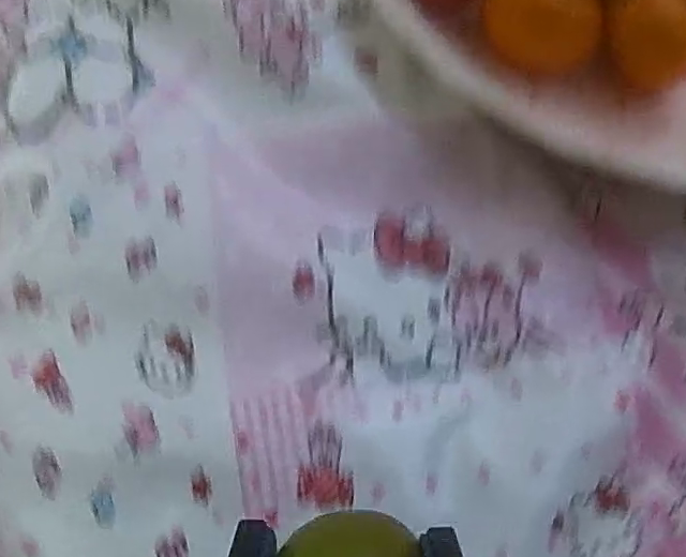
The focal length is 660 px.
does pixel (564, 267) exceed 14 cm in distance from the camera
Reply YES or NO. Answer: YES
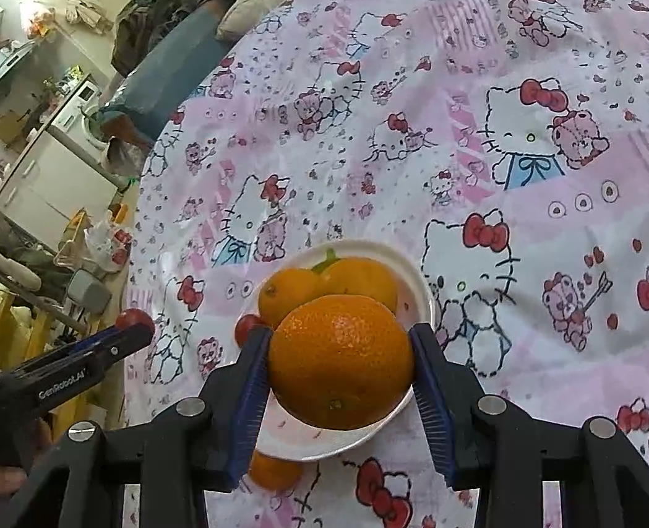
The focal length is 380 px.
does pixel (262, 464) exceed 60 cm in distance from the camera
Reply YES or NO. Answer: NO
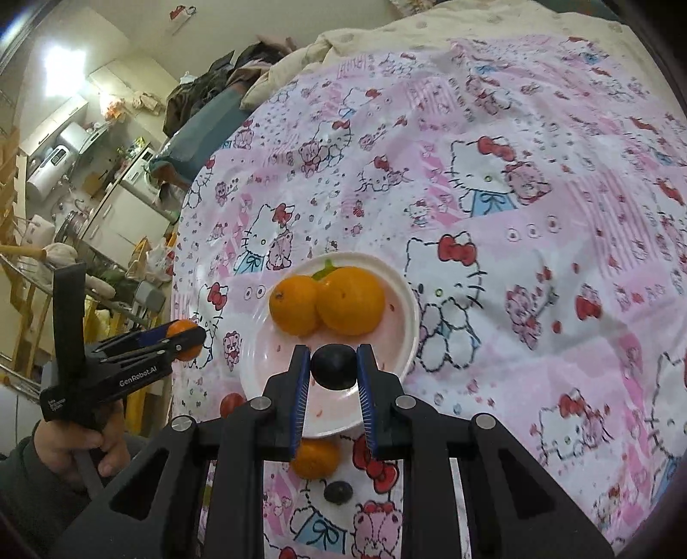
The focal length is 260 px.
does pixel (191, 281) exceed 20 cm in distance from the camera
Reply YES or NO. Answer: YES
